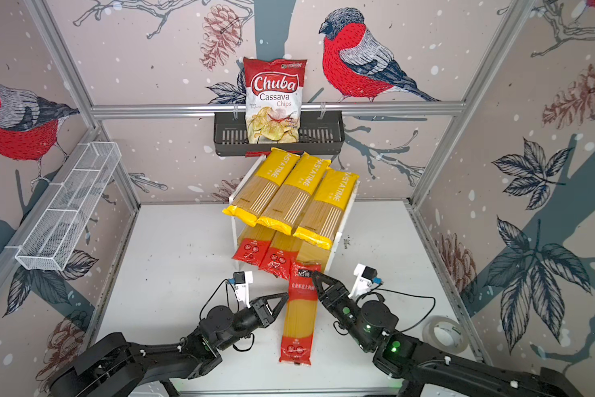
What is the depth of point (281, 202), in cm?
73.8
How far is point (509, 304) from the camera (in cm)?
80.1
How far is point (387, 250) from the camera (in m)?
1.085
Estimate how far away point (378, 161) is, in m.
1.145
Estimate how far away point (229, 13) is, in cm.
78.4
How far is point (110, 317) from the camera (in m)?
0.929
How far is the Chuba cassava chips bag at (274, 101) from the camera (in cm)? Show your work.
True span ≈ 24.4 cm
Edges: (273, 144), (275, 58)
Apparent span = sqrt((275 - 273)^2 + (144 - 58)^2) = 86 px
Focal length ≈ 290 px
Distance from the camera = focal length * true span / apparent span = 290 * 24.4 / 86 = 82.3 cm
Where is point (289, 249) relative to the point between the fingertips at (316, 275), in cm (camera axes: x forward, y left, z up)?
10.3, 6.2, 6.0
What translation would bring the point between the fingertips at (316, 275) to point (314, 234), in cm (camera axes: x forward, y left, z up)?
-8.6, 2.2, 10.9
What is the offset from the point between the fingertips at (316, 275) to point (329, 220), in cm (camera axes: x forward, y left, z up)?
-5.9, -1.8, 14.1
